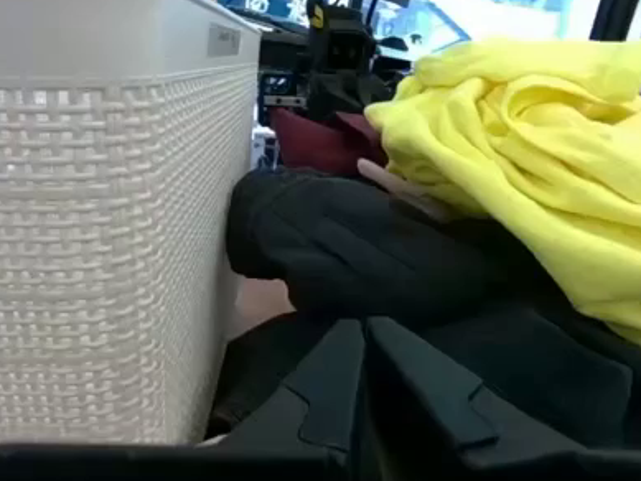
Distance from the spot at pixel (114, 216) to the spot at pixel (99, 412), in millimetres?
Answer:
67 mm
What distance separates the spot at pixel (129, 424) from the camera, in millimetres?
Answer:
173 mm
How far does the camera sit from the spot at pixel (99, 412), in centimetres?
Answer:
16.8 cm
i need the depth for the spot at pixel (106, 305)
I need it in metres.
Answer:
0.156 m
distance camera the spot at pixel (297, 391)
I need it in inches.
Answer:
2.8 in
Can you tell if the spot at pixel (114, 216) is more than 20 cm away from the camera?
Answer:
no
